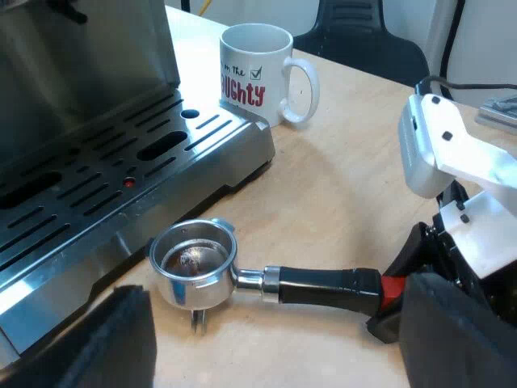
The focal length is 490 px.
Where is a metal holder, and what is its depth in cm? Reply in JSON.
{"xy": [194, 263], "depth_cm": 35.0}
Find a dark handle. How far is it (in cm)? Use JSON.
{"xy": [319, 285], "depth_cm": 34.1}
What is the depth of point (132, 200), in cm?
38.7
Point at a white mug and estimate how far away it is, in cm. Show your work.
Pixel: (258, 73)
Edge pixels: (267, 24), (270, 124)
Size in pixels = √((270 − 267)² + (124 − 24)²) = 100 px
Physical size ≈ 11.4 cm
Depth = focal length × physical size / size in pixels = 490 × 11.4 / 100 = 55.9 cm
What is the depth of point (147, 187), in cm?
39.8
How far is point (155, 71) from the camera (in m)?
0.507
